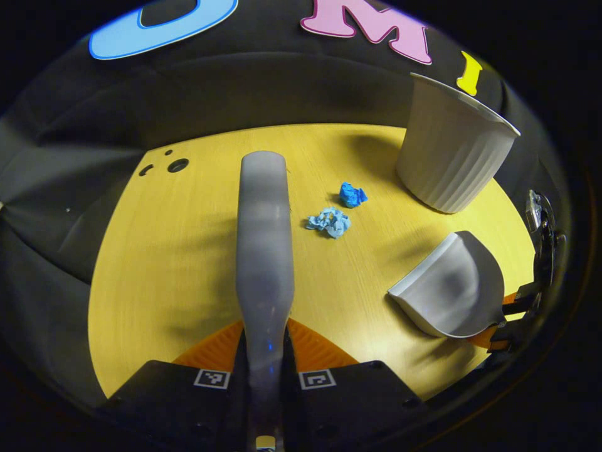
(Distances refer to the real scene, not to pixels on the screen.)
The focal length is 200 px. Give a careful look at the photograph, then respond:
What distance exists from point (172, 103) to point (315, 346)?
0.507m

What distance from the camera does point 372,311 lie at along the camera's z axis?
0.213 meters

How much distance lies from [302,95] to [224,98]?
171 millimetres

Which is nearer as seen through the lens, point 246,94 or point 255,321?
point 255,321

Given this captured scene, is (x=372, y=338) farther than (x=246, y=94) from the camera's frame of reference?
No

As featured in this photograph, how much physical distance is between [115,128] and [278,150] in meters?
0.410

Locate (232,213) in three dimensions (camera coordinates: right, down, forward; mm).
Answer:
(-101, -21, 285)

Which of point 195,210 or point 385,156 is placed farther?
point 385,156

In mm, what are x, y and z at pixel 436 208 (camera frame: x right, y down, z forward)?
(253, -36, 310)

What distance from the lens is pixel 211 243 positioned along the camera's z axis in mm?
253

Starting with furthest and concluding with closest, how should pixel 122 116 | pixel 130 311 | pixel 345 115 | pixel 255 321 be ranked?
pixel 345 115 → pixel 122 116 → pixel 130 311 → pixel 255 321

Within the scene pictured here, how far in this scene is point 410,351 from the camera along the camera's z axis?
17.7 cm

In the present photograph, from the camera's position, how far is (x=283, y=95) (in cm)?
35.5

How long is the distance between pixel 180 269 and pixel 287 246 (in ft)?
0.611

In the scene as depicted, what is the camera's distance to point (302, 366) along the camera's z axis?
0.257ft

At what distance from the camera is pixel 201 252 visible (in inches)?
9.61

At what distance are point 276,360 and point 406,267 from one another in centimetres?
22.5

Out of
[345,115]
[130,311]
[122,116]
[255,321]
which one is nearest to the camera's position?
[255,321]

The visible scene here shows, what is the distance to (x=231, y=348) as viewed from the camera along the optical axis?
92 millimetres

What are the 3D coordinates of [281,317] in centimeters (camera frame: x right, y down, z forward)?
(-1.0, 6.4, 11.1)

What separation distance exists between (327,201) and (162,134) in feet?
1.393

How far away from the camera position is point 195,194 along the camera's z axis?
0.307m

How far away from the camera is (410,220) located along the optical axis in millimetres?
298
